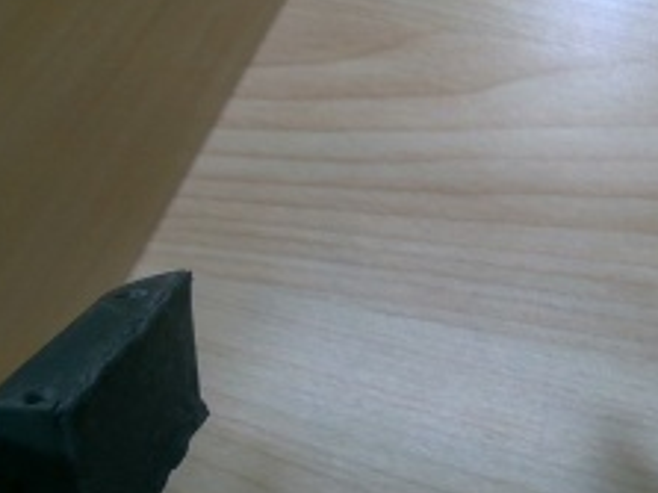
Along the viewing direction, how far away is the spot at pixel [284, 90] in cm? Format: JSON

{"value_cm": 16.8}

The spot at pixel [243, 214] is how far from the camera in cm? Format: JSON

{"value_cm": 14.9}

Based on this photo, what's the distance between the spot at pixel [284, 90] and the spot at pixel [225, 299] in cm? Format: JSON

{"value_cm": 6.1}

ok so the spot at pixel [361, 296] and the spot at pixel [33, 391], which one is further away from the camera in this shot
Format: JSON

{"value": "spot at pixel [361, 296]"}

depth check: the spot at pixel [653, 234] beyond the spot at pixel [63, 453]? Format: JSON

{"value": true}

